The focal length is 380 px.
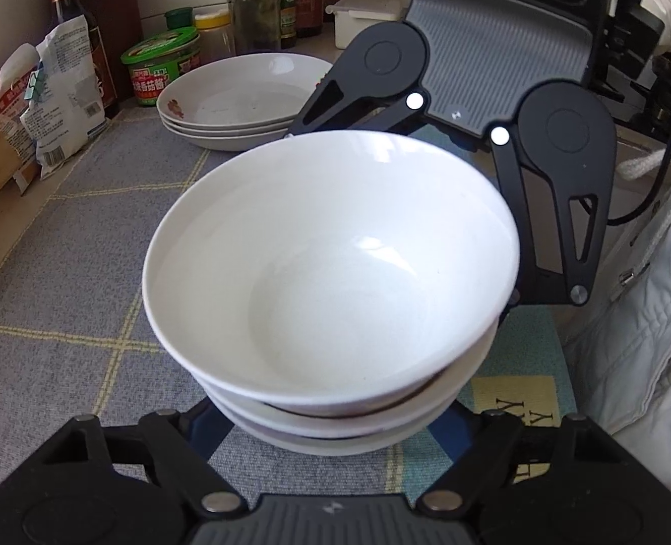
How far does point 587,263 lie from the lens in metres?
0.116

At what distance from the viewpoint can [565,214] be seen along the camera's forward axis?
120mm

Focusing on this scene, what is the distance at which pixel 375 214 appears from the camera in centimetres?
14.5

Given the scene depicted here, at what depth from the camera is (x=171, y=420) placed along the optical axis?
9.1cm

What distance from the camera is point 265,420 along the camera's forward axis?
0.267 feet

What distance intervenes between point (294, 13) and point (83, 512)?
0.662 m

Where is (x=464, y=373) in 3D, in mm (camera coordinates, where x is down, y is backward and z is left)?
(25, -88, -33)

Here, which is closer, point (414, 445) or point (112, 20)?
point (414, 445)

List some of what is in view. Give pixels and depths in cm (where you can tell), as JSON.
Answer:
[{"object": "crumpled packet", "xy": [48, 109], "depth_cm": 28.7}, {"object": "green-lidded tub", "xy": [162, 64], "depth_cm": 36.5}, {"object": "grey checked mat", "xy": [58, 317], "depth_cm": 20.2}, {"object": "dark sauce bottle", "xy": [66, 14]}]

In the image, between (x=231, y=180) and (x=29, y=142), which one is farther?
(x=29, y=142)

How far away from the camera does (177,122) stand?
0.281 m

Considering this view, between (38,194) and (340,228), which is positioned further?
(38,194)

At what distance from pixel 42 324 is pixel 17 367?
3.6 centimetres

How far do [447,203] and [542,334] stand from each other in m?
0.132

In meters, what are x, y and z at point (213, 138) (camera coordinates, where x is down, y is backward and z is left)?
(-0.109, -0.277, 0.097)

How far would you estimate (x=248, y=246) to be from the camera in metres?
0.139

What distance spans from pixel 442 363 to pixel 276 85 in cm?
38.0

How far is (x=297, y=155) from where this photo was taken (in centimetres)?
14.1
